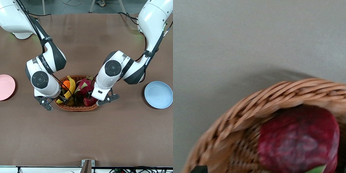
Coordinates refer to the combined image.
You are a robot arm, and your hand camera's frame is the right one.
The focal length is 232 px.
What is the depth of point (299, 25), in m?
0.258
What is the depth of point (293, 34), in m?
0.259
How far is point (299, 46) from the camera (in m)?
0.263
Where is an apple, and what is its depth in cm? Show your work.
Position in the image: (300, 139)
Endpoints: (258, 141), (339, 141)
Size in pixels = 339 − 258 = 81 px
Physical size ≈ 7.4 cm
Distance = focal length × physical size / size in pixels = 232 × 7.4 / 81 = 21.2 cm
